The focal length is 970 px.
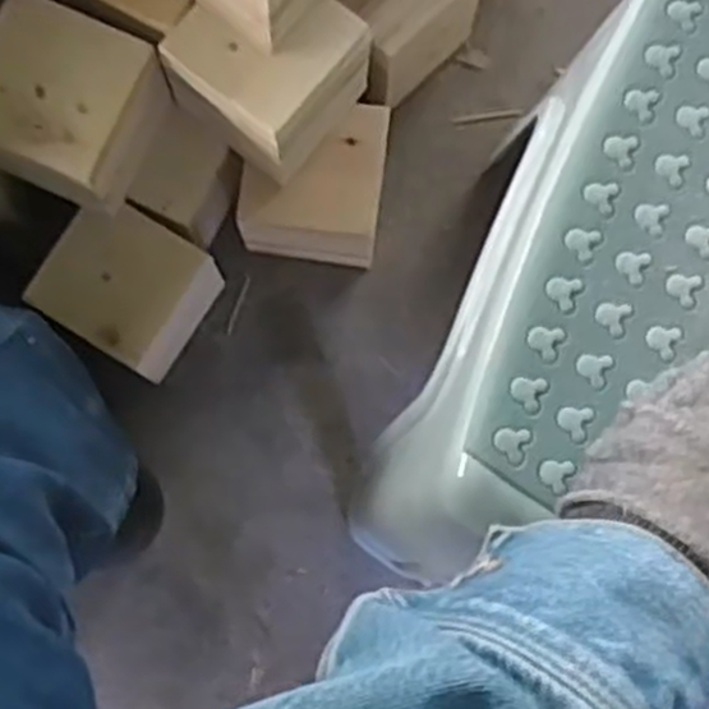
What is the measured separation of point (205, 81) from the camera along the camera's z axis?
0.60 m

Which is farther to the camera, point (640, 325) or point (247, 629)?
point (247, 629)

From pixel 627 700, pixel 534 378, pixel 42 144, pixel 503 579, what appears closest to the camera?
pixel 627 700

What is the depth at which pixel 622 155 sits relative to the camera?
0.45m

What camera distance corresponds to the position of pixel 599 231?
1.439 feet

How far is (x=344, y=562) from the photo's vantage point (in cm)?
70.6

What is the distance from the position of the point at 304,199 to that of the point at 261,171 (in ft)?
0.11

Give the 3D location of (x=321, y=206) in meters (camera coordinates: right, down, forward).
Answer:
(-0.023, -0.102, 0.680)

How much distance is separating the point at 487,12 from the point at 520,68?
0.186ft

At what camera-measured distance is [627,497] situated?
0.36 m

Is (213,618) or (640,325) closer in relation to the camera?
(640,325)

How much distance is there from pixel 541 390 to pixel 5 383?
0.931 ft

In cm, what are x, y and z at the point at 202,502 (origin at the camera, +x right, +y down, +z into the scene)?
(-11.3, 11.0, 71.9)

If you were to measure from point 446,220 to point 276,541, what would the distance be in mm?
275

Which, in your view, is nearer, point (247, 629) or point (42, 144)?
point (42, 144)

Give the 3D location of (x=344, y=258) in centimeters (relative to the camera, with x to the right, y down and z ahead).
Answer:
(-0.7, -6.8, 70.6)

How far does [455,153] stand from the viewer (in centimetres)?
76.1

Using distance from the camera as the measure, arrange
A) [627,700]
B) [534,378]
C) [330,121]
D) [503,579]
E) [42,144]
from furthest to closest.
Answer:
[330,121], [42,144], [534,378], [503,579], [627,700]

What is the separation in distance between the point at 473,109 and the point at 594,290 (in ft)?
1.22

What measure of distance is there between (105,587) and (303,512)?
0.15 m

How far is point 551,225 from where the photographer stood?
0.44 m

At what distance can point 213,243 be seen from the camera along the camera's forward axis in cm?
74.0

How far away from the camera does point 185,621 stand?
69.9cm
